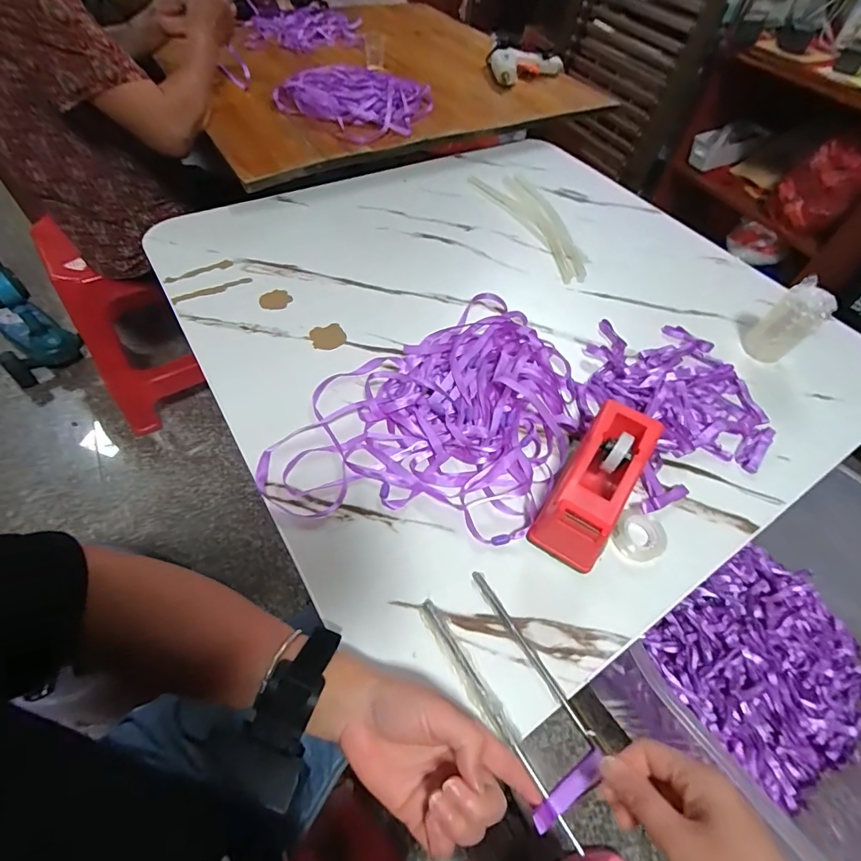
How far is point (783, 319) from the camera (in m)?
0.522
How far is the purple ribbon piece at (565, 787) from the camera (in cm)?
29.8
